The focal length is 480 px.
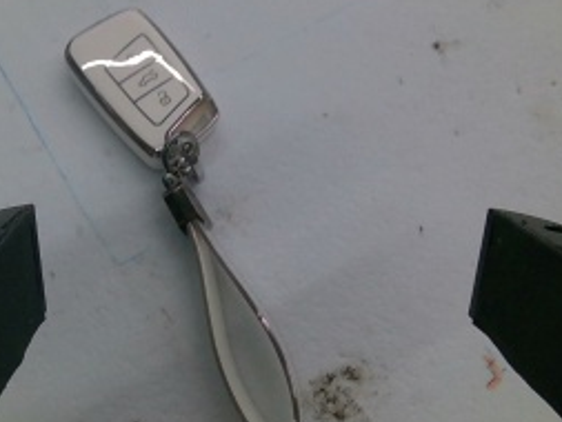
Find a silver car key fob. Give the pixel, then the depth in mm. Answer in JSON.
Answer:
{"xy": [141, 85], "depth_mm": 179}

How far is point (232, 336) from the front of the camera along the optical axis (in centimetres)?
16.9

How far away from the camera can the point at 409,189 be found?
201 millimetres

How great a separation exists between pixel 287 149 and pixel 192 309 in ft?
0.245

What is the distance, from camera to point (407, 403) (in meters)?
0.172

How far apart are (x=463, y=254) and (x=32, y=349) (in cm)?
16.1

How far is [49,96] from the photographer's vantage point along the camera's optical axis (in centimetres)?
19.0

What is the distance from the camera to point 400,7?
0.234m

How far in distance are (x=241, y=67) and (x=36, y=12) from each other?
9.8 cm

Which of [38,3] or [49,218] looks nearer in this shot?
[49,218]

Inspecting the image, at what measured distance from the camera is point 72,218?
0.174 metres

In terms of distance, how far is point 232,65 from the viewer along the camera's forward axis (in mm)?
209

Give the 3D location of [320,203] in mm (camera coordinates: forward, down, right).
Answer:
(193, -3, 15)

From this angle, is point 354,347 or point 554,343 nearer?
point 554,343

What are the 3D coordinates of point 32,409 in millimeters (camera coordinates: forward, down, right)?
(149, 66, -82)

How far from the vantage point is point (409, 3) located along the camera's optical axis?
236 mm

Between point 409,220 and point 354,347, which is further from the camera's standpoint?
point 409,220

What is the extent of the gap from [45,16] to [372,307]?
0.614 ft
